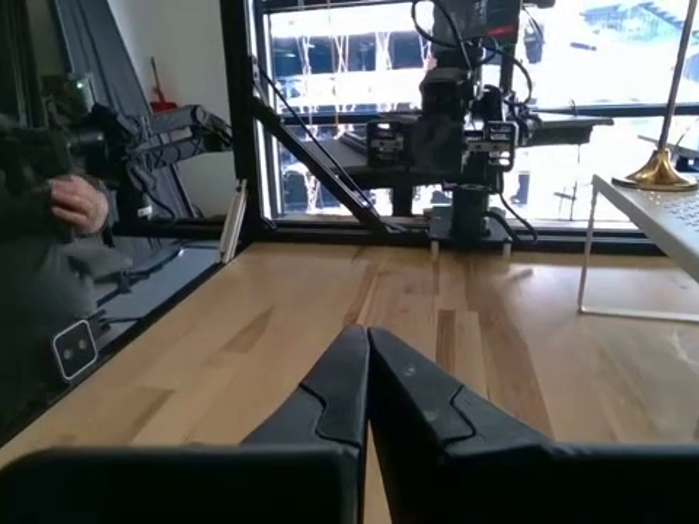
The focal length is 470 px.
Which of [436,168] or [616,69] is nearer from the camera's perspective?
[436,168]

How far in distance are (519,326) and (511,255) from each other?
23.0 cm

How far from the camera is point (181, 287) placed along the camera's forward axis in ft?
2.088

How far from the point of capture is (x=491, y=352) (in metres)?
0.467

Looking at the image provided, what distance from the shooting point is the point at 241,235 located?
2.642ft

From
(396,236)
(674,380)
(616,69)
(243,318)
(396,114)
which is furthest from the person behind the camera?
(616,69)

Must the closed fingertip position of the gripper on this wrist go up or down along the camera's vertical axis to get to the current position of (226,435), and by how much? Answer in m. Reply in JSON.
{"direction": "down", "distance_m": 0.115}

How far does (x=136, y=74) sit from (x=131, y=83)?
0.108 metres

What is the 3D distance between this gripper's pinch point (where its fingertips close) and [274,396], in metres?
0.319

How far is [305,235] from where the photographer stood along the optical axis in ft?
2.651

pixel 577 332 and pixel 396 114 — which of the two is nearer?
pixel 577 332

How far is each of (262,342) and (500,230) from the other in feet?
1.442

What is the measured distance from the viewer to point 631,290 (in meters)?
0.596

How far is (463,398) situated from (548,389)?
38.3 cm

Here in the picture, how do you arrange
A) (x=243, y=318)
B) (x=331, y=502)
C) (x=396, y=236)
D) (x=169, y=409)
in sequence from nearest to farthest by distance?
(x=331, y=502), (x=169, y=409), (x=243, y=318), (x=396, y=236)

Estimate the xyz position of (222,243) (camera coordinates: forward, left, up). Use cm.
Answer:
(74.2, 20.2, 2.9)

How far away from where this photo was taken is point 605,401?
0.395 meters

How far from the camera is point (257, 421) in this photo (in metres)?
0.375

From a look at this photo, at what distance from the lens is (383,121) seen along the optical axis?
1.972ft

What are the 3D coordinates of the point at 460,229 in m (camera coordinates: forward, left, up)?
(0.751, -0.174, 0.051)

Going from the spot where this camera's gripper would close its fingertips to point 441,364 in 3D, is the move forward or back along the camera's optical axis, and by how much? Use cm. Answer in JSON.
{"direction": "forward", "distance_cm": 33.9}

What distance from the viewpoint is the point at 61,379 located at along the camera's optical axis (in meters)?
0.405

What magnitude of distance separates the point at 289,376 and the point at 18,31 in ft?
9.649

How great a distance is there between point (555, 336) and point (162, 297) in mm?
469

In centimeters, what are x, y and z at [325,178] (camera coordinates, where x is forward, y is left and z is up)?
(76.2, 3.9, 13.5)

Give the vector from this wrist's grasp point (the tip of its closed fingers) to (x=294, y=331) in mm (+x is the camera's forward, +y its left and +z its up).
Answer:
(405, 66, -56)

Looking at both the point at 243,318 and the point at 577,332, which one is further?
the point at 243,318
